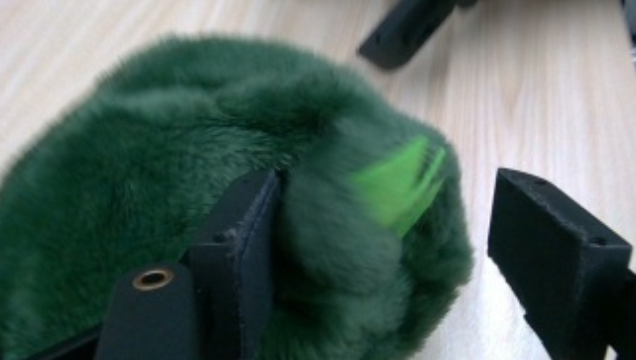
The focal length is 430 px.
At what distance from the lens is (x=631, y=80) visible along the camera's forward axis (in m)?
0.21

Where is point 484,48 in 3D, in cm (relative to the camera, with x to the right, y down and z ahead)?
(8.8, -6.9, 21.8)

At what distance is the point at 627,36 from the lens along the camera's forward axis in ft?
0.73

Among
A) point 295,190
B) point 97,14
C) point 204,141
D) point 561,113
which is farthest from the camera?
point 97,14

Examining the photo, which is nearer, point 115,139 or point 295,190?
point 295,190

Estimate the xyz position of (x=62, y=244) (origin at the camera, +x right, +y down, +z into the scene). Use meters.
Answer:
(-0.064, 0.016, 0.112)

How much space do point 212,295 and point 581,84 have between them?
0.696ft

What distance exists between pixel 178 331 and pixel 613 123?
0.21 meters

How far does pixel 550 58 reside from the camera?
214mm

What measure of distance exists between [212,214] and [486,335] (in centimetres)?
11.2

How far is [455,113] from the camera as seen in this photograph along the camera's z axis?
0.641ft

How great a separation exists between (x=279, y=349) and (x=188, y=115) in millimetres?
61

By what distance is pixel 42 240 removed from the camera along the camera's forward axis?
4.45 inches

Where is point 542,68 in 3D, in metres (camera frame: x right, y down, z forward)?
(0.115, -0.057, 0.210)

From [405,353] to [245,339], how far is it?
4.2 cm

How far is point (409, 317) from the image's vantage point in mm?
94

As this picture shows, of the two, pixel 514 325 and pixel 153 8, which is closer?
pixel 514 325

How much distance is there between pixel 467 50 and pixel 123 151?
17.6 centimetres

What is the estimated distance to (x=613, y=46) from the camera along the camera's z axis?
0.22 meters

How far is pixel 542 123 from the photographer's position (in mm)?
192

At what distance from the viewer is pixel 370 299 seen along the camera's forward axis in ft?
0.32

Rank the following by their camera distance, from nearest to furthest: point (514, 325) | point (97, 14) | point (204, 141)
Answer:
point (204, 141) < point (514, 325) < point (97, 14)

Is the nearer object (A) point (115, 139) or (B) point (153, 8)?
(A) point (115, 139)
